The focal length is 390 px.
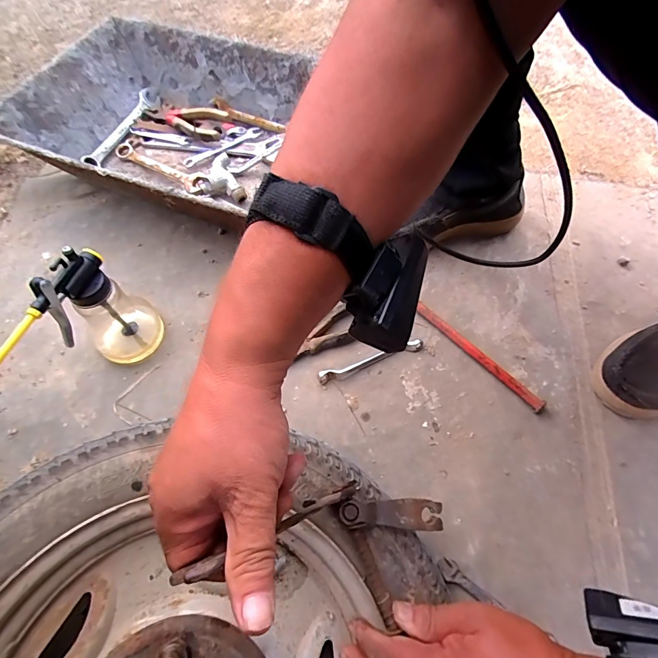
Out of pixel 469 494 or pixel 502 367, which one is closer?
pixel 469 494

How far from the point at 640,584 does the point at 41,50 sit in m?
1.270

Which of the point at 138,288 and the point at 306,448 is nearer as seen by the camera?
the point at 306,448

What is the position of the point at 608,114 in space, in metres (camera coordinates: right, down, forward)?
(0.516, -0.394, 0.714)

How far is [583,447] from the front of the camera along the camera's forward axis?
0.445 metres

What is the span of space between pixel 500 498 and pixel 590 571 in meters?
0.103

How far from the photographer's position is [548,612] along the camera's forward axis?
378mm

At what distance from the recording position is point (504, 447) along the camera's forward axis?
0.443 m

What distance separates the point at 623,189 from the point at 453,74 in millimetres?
621

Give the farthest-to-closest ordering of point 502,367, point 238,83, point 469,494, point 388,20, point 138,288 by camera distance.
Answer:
point 238,83
point 138,288
point 502,367
point 469,494
point 388,20

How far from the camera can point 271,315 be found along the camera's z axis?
19.9 cm

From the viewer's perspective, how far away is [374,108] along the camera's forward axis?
0.602 feet

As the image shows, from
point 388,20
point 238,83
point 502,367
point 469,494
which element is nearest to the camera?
point 388,20

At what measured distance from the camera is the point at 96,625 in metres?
0.305

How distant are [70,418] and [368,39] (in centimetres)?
46.9

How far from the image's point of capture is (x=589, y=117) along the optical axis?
710 mm

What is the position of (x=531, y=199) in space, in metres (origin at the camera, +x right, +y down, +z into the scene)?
(0.326, -0.209, 0.623)

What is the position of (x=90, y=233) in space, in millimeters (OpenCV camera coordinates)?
(-346, -139, 563)

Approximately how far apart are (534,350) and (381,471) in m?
0.249

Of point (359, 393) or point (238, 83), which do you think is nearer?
point (359, 393)

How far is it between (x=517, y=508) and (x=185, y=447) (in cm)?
37.6

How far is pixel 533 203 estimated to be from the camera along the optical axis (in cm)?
61.7

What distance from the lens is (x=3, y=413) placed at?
43.2cm
